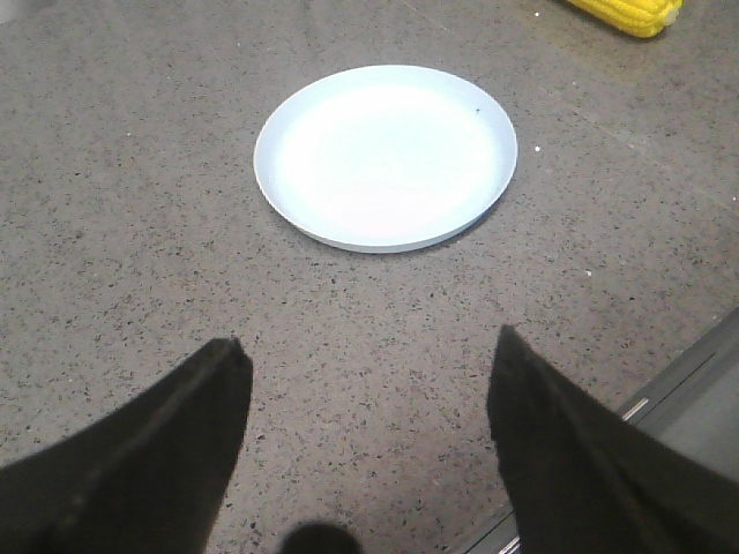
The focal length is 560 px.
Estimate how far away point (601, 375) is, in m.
0.306
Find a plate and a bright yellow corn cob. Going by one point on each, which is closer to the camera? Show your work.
Plate: pixel (383, 158), depth: about 41.3 cm
Bright yellow corn cob: pixel (640, 17), depth: about 46.6 cm
Compare the depths: 41.3 < 46.6
Closer to the camera: plate
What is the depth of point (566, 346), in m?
0.317
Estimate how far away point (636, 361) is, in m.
0.310
